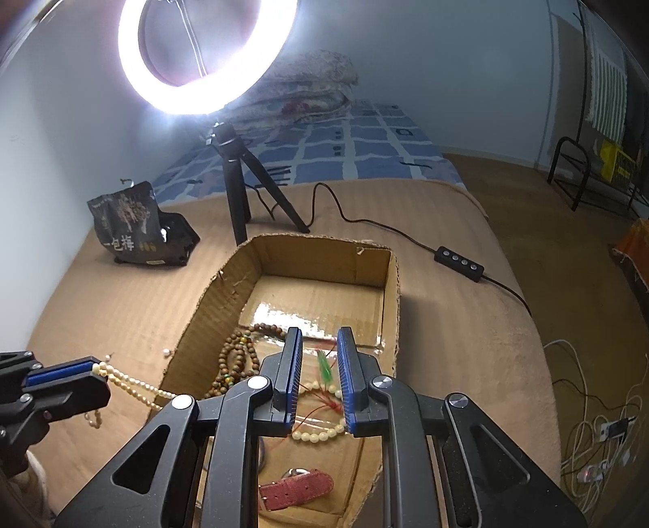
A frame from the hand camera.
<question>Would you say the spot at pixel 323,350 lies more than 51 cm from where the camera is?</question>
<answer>No</answer>
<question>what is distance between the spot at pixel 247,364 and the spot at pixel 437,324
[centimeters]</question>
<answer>About 20.1 cm</answer>
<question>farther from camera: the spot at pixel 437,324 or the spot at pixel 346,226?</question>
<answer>The spot at pixel 346,226</answer>
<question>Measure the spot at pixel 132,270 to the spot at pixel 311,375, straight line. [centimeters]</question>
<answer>About 38.9 cm</answer>
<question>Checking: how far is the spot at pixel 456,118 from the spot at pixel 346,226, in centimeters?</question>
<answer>About 140.8 cm</answer>
